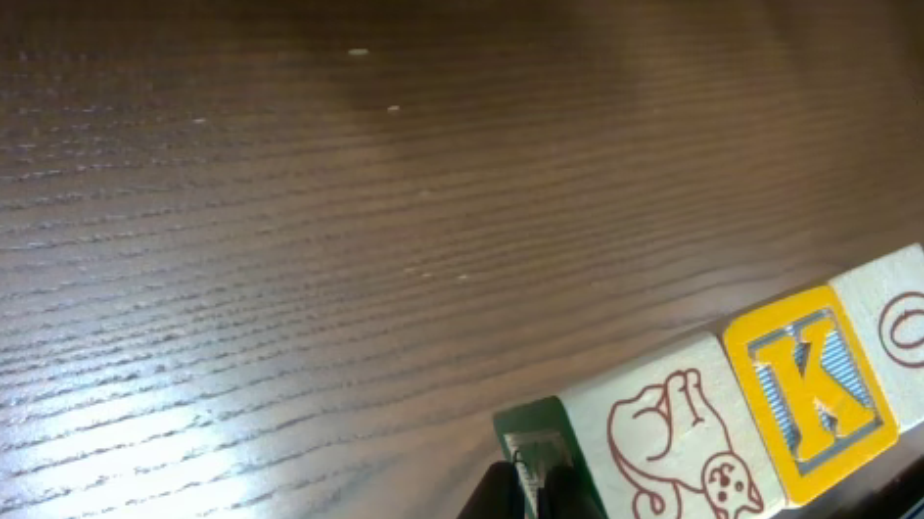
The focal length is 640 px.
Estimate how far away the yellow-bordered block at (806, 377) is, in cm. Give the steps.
Actual size ≈ 3.0 cm
Endpoints: (774, 301), (847, 472)
Size in pixels = √((847 − 774)² + (472 − 301)²) = 186 px
Depth = focal length × actual size / size in pixels = 640 × 3.0 / 186 = 10.3 cm
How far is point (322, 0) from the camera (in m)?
0.159
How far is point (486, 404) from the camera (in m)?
0.224
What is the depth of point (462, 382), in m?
0.216
